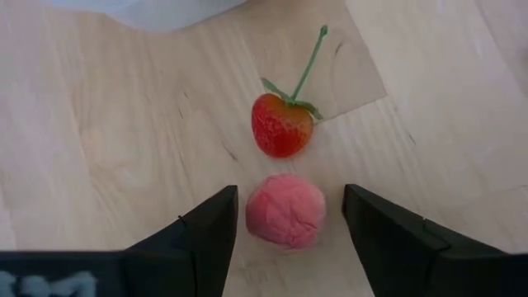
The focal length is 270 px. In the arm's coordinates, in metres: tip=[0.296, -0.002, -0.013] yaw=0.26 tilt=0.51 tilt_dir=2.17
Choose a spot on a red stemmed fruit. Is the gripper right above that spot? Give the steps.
Red stemmed fruit: pixel (281, 124)
Where the gripper would land: (290, 195)
Gap right in the image ~ -0.002 m
Gap up in the image ~ 0.025 m
Image right, in the arm's axes = (cos(yaw), sin(yaw)) = (cos(0.26), sin(0.26)) = (0.966, 0.257)
Image up, in the arm's axes = (-sin(yaw), cos(yaw)) = (-0.257, 0.966)
Move = gap right * image right + gap up * image up = -0.002 * (0.966, 0.257) + 0.025 * (-0.257, 0.966) = (-0.008, 0.024) m
New position = tip + move = (0.296, -0.002) + (-0.008, 0.024) = (0.288, 0.022) m
Length of the move = sqrt((-0.008)**2 + 0.024**2) = 0.025 m
Lined up (within 0.02 m)? 0.025 >= 0.02, so no
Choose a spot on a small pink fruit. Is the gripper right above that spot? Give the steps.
Small pink fruit: pixel (285, 211)
Where the gripper would land: (290, 195)
Gap right in the image ~ 0.000 m
Gap up in the image ~ -0.005 m
Image right, in the arm's axes = (cos(yaw), sin(yaw)) = (cos(0.26), sin(0.26)) = (0.966, 0.257)
Image up, in the arm's axes = (-sin(yaw), cos(yaw)) = (-0.257, 0.966)
Move = gap right * image right + gap up * image up = 0.000 * (0.966, 0.257) + (-0.005) * (-0.257, 0.966) = (0.001, -0.005) m
New position = tip + move = (0.296, -0.002) + (0.001, -0.005) = (0.297, -0.007) m
Length of the move = sqrt(0.001**2 + (-0.005)**2) = 0.005 m
Lined up (within 0.02 m)? 0.005 < 0.02, so yes
